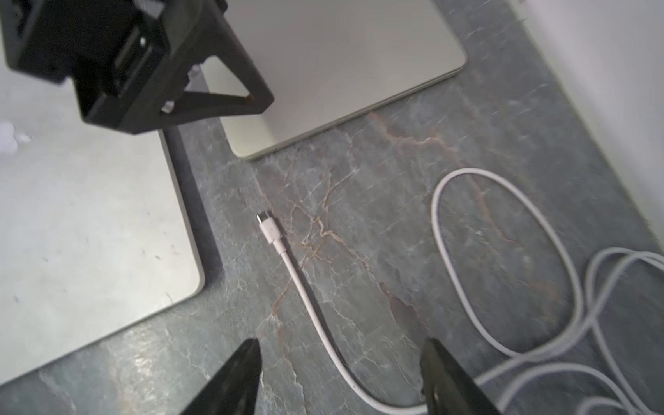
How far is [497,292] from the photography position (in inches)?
7.70

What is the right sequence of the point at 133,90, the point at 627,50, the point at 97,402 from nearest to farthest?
the point at 133,90, the point at 97,402, the point at 627,50

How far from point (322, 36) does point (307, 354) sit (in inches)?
9.42

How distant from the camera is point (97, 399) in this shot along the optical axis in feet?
0.571

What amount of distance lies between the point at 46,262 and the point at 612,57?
1.542ft

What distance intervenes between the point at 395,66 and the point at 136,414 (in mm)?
305

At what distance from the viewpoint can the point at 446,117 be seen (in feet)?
0.751

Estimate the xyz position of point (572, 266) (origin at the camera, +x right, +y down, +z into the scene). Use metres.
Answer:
(0.187, 0.043, 0.199)

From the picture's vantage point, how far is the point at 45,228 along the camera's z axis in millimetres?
187

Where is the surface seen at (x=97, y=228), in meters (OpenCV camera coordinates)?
(-0.164, 0.014, 0.187)

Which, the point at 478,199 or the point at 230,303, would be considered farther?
the point at 478,199

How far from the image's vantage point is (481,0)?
0.859 feet

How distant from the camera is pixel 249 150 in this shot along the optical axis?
203 mm

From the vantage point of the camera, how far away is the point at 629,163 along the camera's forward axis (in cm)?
22.7

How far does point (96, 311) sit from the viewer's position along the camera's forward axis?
17.5cm

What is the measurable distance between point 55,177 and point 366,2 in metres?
0.283

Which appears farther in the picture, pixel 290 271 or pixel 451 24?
pixel 451 24

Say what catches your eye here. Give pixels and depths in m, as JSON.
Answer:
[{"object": "dark grey marbled counter", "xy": [387, 230], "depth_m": 0.204}, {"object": "white USB-C charger plug", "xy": [271, 229], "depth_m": 0.197}]
